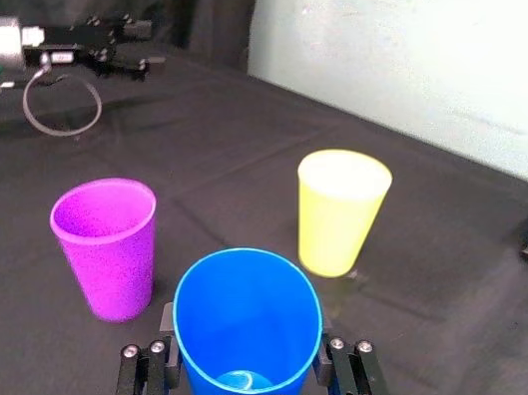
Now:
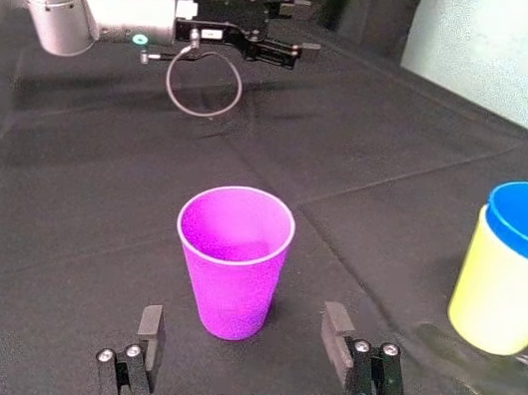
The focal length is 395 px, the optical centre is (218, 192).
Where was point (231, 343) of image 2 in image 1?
[124, 324]
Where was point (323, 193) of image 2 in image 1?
[190, 184]
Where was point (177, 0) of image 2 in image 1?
[21, 28]
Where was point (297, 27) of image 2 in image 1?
[149, 47]
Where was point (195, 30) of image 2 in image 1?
[44, 55]
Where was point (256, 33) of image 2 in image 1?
[104, 53]
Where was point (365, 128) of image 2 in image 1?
[220, 126]
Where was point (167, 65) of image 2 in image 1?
[22, 92]
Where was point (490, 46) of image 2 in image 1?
[313, 50]
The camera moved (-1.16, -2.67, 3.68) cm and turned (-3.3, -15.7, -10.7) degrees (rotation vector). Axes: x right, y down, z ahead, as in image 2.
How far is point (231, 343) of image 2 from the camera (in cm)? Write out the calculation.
Match in image 1: (124, 324)
Lens distortion: small
With the camera's turn undone = (124, 324) rotated by (3.3, 15.7, 10.7) degrees = (214, 286)
Disparity in y = 286 − 343 = -57 px
Pixels from centre = 286 − 192 = 94 px
Depth = (focal length × move down − pixels from centre × move ahead) ÷ disparity = (395 × (-2.67) − 94 × 3.68) ÷ (-57) = (-1054.65 − 345.92) ÷ (-57) = -1400.57 ÷ (-57) = 24.6 cm
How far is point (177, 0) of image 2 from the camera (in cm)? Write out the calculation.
Match in image 1: (21, 28)
Lens distortion: small
With the camera's turn undone = (21, 28) rotated by (3.3, 15.7, 10.7) degrees = (172, -7)
Disparity in y = -7 − 0 = -7 px, too small to triangulate
Depth ≈ 40.2 cm
